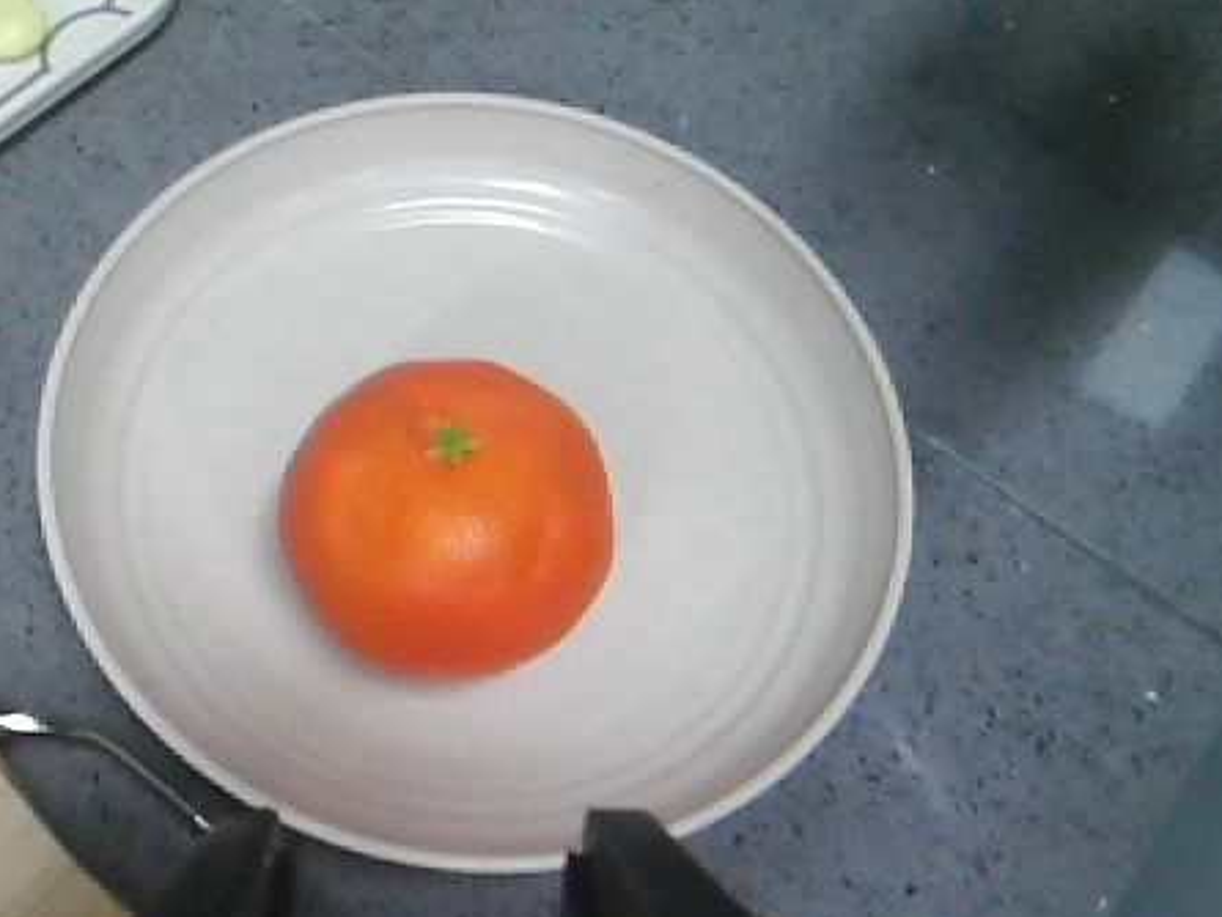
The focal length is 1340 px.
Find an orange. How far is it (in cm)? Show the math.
Location: (443, 490)
Endpoints: (281, 520), (611, 520)
Size in pixels = 611 - 281 = 330 px
Actual size: about 7.0 cm
Distance = focal length * actual size / size in pixels = 1340 * 7.0 / 330 = 28.4 cm
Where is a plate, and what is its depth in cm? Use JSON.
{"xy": [542, 237], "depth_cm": 36.0}
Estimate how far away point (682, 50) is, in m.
0.39
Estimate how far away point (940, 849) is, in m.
0.31
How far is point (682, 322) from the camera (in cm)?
35.6
